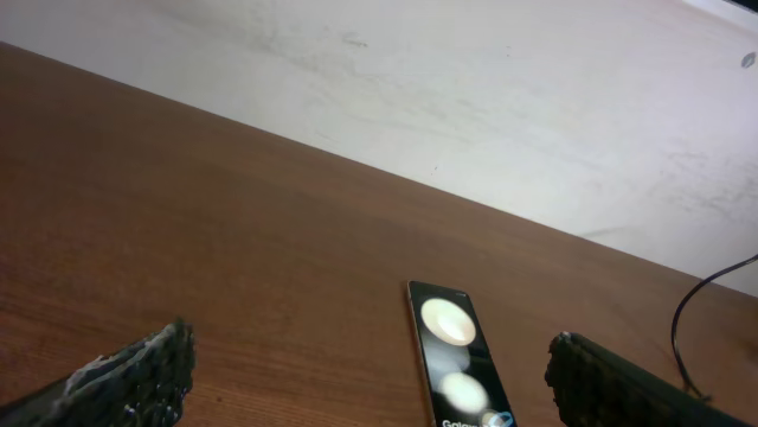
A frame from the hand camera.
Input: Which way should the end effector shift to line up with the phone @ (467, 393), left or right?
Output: right
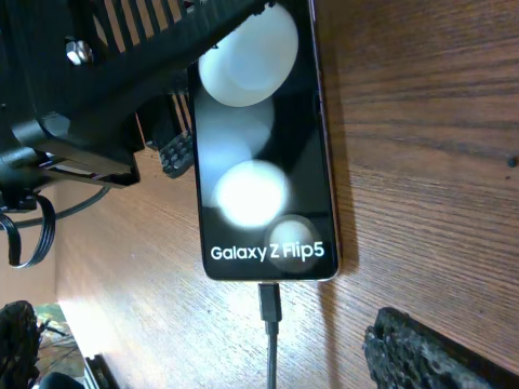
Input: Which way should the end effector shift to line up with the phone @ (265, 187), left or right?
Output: right
